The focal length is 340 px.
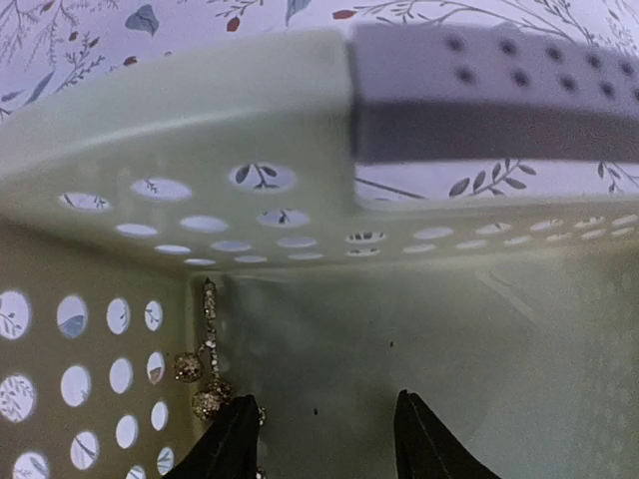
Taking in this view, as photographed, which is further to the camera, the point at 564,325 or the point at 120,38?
the point at 120,38

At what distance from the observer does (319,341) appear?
10.3 cm

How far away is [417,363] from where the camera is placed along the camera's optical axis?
0.100m

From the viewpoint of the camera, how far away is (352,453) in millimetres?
95

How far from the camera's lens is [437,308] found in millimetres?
102

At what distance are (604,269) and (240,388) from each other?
14.0 centimetres

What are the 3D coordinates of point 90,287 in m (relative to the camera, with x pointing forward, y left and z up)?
(0.060, 0.049, -0.011)

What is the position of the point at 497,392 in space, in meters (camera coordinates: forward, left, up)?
(0.095, -0.059, -0.052)

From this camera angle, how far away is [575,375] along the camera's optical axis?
93mm

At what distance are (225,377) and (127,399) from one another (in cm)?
4.0

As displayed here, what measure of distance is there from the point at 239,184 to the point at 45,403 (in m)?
0.055

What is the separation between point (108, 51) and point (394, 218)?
0.571ft

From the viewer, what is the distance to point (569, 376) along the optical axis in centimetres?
9.3

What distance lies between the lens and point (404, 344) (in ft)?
0.331

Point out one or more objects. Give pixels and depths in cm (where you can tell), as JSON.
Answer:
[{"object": "grey handle", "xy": [495, 96]}, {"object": "glittery bead ornament", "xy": [187, 367], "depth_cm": 9.4}, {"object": "basket wall", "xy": [180, 110], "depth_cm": 3.3}]

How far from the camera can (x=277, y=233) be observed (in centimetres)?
6.7

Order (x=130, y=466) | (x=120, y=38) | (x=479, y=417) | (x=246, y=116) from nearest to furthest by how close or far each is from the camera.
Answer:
(x=246, y=116) < (x=130, y=466) < (x=479, y=417) < (x=120, y=38)

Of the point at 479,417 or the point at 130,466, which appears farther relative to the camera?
the point at 479,417
